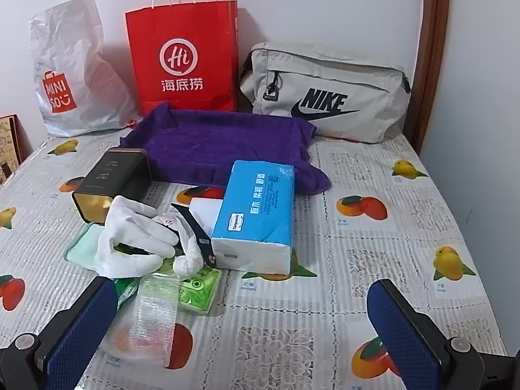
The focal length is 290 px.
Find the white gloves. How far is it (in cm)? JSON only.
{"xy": [134, 234], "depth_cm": 29.6}
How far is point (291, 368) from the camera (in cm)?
24.7
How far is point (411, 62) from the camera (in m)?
0.648
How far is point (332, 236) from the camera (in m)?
0.389
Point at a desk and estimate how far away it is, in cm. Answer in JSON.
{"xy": [380, 234], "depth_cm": 38.8}
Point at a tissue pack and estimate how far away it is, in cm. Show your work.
Location: (256, 215)
Edges: (217, 216), (292, 221)
Apparent span = sqrt((292 - 217)^2 + (221 - 216)^2) = 75 px
Actual span: about 8.8 cm
Depth = focal length * actual span / apparent span = 290 * 8.8 / 75 = 34.0 cm
